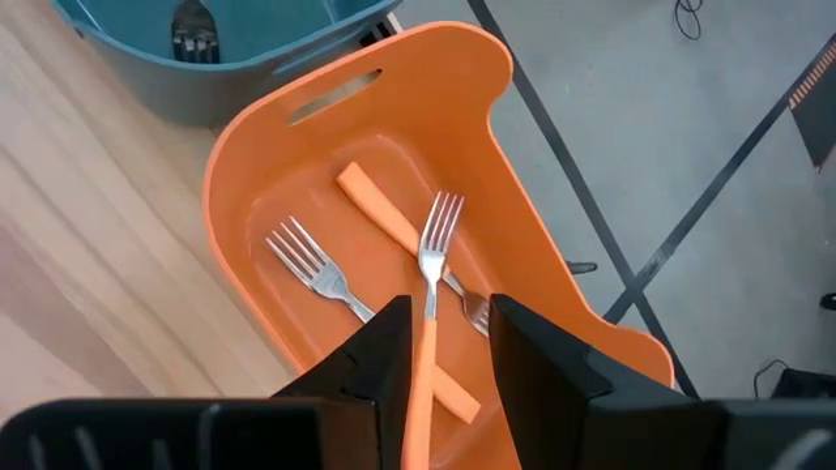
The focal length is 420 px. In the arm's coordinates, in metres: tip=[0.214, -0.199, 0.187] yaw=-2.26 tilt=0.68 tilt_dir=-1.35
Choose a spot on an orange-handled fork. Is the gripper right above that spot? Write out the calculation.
Orange-handled fork: pixel (430, 307)
Going straight down, the gripper lands at: (301, 307)
Offset right in the picture ≈ 0.092 m
Offset up in the picture ≈ 0.000 m
Picture right, in the arm's axes = (cos(yaw), sin(yaw)) = (cos(-2.26), sin(-2.26)) = (-0.636, -0.772)
Picture up, in the arm's axes = (-sin(yaw), cos(yaw)) = (0.772, -0.636)
Move = offset right * picture right + offset up * picture up = 0.092 * (-0.636, -0.772) + 0.000 * (0.772, -0.636) = (-0.059, -0.071) m
Target = tip + move = (0.214, -0.199) + (-0.059, -0.071) = (0.155, -0.270) m
Length of the move = sqrt((-0.059)^2 + (-0.071)^2) = 0.092 m
Lined up (within 0.02 m)? 0.092 >= 0.02, so no
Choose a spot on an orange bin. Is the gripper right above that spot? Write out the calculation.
Orange bin: pixel (366, 248)
Going straight down, the gripper lands at: (301, 307)
Offset right in the picture ≈ 0.044 m
Offset up in the picture ≈ 0.041 m
Picture right, in the arm's axes = (cos(yaw), sin(yaw)) = (cos(-2.26), sin(-2.26)) = (-0.636, -0.772)
Picture up, in the arm's axes = (-sin(yaw), cos(yaw)) = (0.772, -0.636)
Move = offset right * picture right + offset up * picture up = 0.044 * (-0.636, -0.772) + 0.041 * (0.772, -0.636) = (0.004, -0.060) m
Target = tip + move = (0.214, -0.199) + (0.004, -0.060) = (0.218, -0.259) m
Length of the move = sqrt(0.004^2 + (-0.060)^2) = 0.060 m
Lined up (within 0.02 m)? 0.060 >= 0.02, so no
